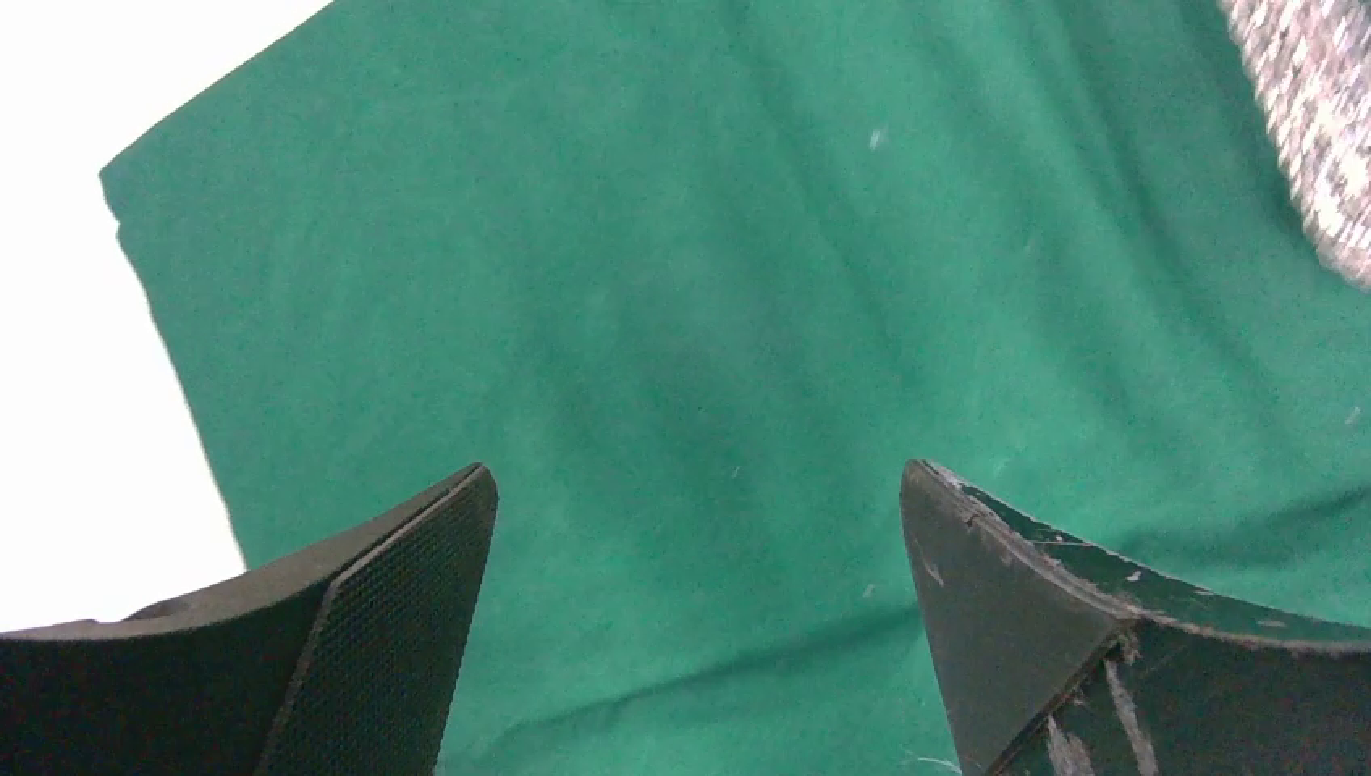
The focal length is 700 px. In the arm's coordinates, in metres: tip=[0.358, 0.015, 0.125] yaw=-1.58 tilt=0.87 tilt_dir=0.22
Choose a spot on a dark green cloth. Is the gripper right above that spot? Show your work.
Dark green cloth: at (687, 257)
Going straight down, the gripper lands at: (771, 435)
Offset right in the picture ≈ -0.031 m
Offset up in the picture ≈ 0.064 m
Picture right, in the arm's axes = (cos(yaw), sin(yaw)) = (cos(-1.58), sin(-1.58)) = (-0.009, -1.000)
Picture up, in the arm's axes = (-sin(yaw), cos(yaw)) = (1.000, -0.009)
Move = offset right × picture right + offset up × picture up = -0.031 × (-0.009, -1.000) + 0.064 × (1.000, -0.009) = (0.064, 0.030) m
Goal = tip + move = (0.358, 0.015) + (0.064, 0.030) = (0.422, 0.045) m
Length of the move = √(0.064² + 0.030²) = 0.071 m
Lined up (within 0.02 m)? 0.071 ≥ 0.02, so no
